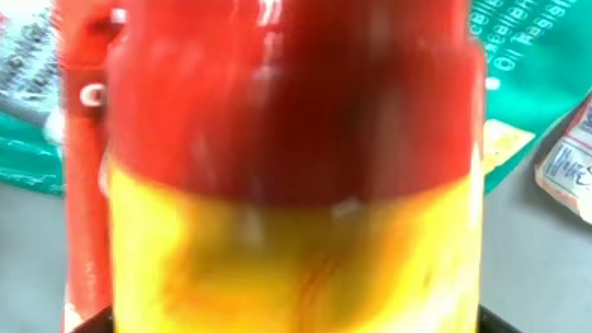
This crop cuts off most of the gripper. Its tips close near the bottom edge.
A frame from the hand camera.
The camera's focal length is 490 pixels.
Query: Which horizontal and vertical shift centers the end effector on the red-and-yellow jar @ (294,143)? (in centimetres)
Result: 0.1 centimeters to the right and 4.7 centimeters up
